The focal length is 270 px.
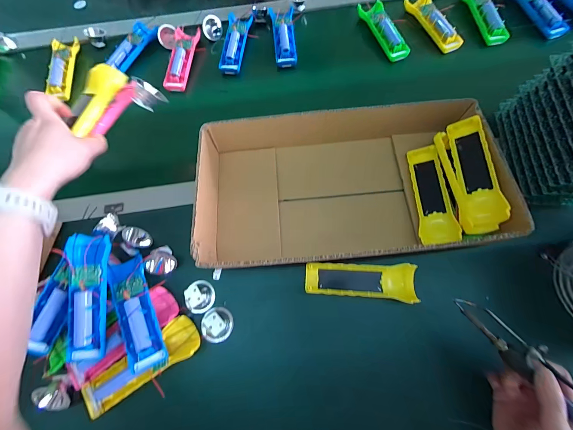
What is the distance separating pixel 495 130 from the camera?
454 mm

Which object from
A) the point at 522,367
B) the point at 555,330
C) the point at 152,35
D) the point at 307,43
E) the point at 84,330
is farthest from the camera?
the point at 307,43

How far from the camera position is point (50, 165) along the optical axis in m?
0.288

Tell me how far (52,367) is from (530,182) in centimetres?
70.8

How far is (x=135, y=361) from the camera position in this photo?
1.064 feet

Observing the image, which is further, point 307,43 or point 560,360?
point 307,43

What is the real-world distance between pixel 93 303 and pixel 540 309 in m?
0.626

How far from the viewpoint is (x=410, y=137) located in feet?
1.430

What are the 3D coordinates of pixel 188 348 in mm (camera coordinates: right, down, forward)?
(-131, 179, 355)

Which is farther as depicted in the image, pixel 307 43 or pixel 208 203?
pixel 307 43

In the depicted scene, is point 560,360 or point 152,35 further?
point 152,35

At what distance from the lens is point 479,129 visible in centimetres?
37.8

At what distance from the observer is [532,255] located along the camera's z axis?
38.9 centimetres

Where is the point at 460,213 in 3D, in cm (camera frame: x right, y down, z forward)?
(23.9, -0.1, 36.6)

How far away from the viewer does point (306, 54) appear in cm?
65.8

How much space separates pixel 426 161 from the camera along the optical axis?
1.394ft

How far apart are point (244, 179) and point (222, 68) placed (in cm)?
26.5

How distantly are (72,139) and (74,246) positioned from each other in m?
0.137

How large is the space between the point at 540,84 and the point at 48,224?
0.641 m

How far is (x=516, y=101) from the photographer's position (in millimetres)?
415

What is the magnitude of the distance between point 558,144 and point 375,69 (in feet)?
1.148

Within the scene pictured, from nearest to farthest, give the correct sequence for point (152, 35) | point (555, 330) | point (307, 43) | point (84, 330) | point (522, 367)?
point (522, 367) < point (84, 330) < point (555, 330) < point (152, 35) < point (307, 43)

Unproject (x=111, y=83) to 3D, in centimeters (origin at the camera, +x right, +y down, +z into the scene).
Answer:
(-24.8, -18.6, 37.5)
